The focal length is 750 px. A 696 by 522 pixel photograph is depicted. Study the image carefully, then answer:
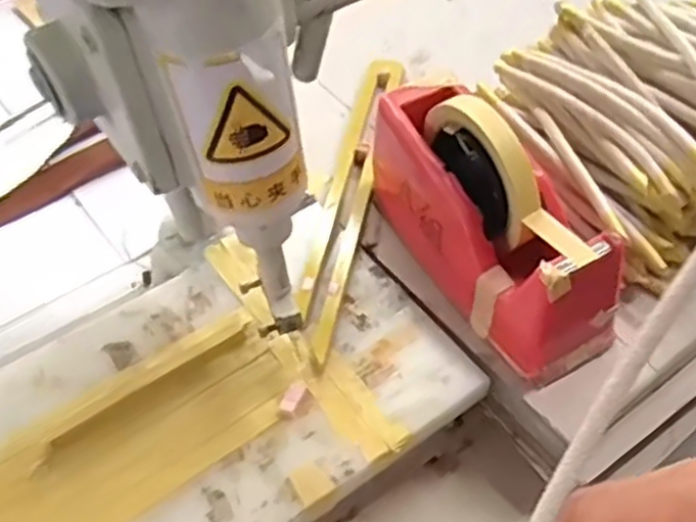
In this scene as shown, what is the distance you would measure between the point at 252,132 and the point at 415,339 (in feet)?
0.668

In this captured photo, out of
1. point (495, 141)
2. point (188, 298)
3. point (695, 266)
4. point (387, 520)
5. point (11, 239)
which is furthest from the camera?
point (11, 239)

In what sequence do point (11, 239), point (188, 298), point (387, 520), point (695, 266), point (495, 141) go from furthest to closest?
1. point (11, 239)
2. point (188, 298)
3. point (387, 520)
4. point (495, 141)
5. point (695, 266)

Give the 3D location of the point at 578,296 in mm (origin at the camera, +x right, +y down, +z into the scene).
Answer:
(138, 21, 433)

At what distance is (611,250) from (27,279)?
0.456 m

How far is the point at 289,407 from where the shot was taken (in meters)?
0.458

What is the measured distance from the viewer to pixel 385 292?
1.683ft

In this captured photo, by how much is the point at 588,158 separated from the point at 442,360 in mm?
177

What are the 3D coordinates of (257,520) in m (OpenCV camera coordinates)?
(-0.050, 0.146, 0.421)

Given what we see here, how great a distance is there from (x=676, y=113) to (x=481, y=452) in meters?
0.267

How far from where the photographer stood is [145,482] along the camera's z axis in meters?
0.441

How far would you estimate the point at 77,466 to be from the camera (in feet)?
1.480

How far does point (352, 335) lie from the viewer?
49.1cm

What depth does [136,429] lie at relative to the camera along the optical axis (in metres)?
0.463

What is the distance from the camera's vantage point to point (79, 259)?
636 millimetres

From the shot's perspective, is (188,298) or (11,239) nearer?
(188,298)

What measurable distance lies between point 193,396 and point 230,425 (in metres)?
0.032

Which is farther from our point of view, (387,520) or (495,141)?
(387,520)

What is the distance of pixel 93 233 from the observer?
0.649 m

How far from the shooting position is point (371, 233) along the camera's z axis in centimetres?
55.1

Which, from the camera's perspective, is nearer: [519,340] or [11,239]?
[519,340]

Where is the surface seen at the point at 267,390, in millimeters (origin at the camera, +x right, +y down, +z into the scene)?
(-49, 81, 469)

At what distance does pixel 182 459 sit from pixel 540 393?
21.9 cm
